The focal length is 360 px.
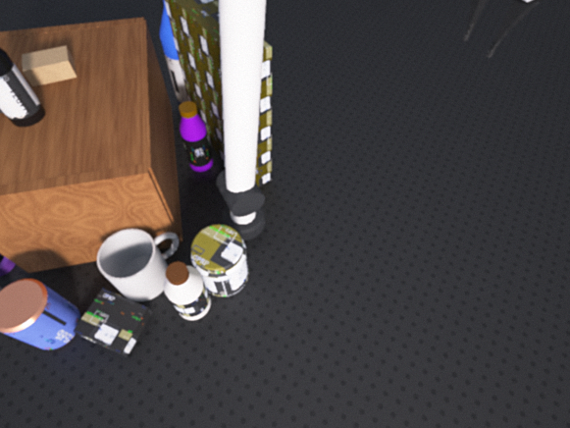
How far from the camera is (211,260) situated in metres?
0.516

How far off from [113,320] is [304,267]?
0.318 metres

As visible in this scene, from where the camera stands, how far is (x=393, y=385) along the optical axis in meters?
0.536

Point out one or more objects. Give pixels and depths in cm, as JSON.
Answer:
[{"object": "box", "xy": [114, 322], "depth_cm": 53.9}, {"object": "mug", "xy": [133, 258], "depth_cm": 62.1}]

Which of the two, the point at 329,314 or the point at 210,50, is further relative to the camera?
the point at 329,314

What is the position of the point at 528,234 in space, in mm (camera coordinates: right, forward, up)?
(455, 685, -37)

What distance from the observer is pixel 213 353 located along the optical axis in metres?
0.549

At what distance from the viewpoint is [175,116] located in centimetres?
82.3

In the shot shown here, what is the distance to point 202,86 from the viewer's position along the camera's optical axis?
0.631 meters

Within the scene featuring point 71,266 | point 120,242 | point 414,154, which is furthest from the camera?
point 414,154

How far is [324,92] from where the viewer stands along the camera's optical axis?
2.897 ft

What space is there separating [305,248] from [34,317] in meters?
0.419

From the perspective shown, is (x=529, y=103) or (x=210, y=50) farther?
(x=529, y=103)

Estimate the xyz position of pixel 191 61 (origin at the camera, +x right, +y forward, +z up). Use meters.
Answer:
(-0.161, 0.612, 0.264)

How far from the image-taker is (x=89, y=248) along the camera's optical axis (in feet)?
1.929

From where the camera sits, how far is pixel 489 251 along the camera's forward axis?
662 mm

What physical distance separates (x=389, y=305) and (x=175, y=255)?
14.97 inches

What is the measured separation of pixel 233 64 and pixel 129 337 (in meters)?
0.416
